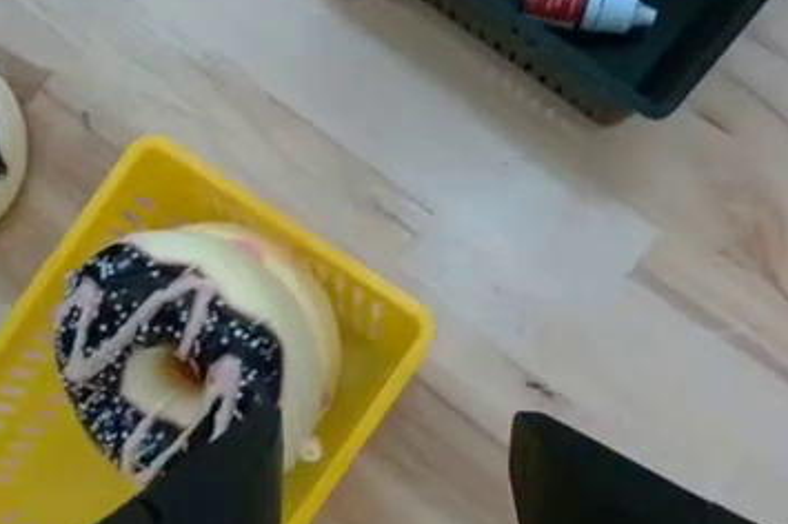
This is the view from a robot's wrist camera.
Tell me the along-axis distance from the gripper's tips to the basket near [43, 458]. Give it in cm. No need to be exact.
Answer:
14 cm
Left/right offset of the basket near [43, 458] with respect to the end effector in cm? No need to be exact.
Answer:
Left: 12 cm
